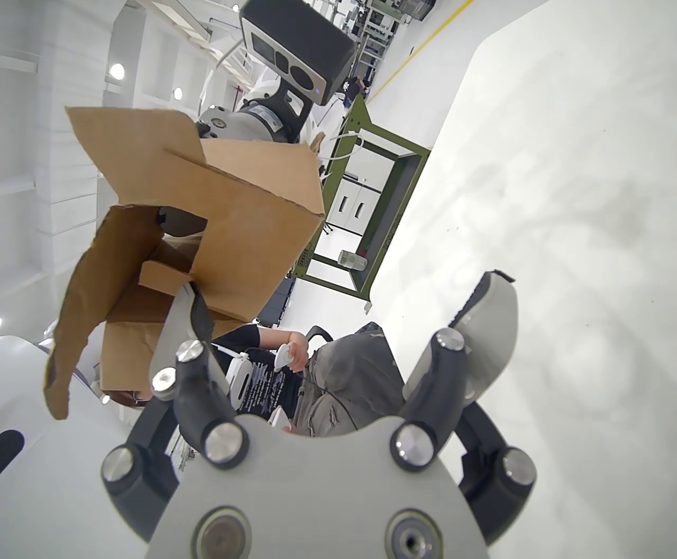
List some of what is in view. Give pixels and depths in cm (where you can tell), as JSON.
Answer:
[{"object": "green-framed cabinet", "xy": [371, 173]}, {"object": "bare tabletop", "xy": [556, 185], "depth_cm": 24.2}]

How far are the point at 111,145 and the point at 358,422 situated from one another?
0.787m

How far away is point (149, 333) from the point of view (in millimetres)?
136

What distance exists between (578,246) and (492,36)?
45.2 centimetres

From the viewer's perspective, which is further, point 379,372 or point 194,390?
point 379,372

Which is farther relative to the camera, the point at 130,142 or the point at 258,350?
the point at 258,350

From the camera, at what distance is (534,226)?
256 millimetres

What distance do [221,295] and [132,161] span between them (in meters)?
0.073

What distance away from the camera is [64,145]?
9.812 feet

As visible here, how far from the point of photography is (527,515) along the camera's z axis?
0.593 ft

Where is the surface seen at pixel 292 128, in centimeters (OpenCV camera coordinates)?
(-3.4, -13.7, 24.4)

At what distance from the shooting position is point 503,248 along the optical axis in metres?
0.291

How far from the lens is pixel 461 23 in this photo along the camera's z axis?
82.46 inches

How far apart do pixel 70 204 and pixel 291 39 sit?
15.833 feet

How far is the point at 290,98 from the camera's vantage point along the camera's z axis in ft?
0.755

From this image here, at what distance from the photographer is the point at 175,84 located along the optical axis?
421.8 centimetres

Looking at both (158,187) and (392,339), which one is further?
(392,339)

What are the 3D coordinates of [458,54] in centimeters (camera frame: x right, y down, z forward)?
(113.7, -183.1, 201.1)
